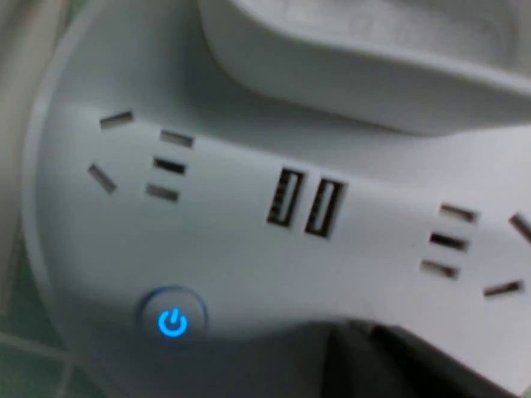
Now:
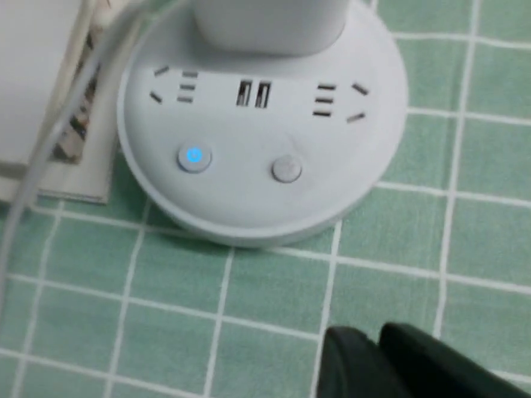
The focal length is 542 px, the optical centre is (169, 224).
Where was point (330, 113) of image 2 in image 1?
[456, 270]
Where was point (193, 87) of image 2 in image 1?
[182, 167]
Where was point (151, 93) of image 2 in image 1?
[92, 166]
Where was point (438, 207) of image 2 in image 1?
out of view
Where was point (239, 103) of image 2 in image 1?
[273, 217]
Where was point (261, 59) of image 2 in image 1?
[335, 128]
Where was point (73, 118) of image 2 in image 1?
out of view
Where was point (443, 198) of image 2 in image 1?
out of view
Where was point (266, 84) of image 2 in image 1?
[335, 183]
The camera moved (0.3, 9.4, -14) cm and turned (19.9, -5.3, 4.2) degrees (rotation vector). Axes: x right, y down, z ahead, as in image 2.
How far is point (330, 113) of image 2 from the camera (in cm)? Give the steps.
In image 1: (456, 270)
Lens distortion: small
With the camera's turn undone = (456, 270) rotated by (-19.9, 5.3, -4.2) degrees = (566, 455)
Parallax in y = 455 - 113 = 342 px
Pixels from centre = 455 - 224 = 231 px
Depth = (focal length * move down - pixels from centre * move ahead) / parallax = (542 * 9.4 - 231 * (-14)) / 342 = (5094.8 - (-3234)) / 342 = 8328.8 / 342 = 24.4 cm
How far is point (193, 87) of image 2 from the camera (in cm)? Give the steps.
In image 1: (182, 167)
Lens distortion: small
With the camera's turn undone = (182, 167) rotated by (-19.9, 5.3, -4.2) degrees = (237, 356)
Parallax in y = 356 - 87 = 269 px
Pixels from centre = 356 - 224 = 132 px
Depth = (focal length * move down - pixels from centre * move ahead) / parallax = (542 * 9.4 - 132 * (-14)) / 269 = (5094.8 - (-1848)) / 269 = 6942.8 / 269 = 25.8 cm
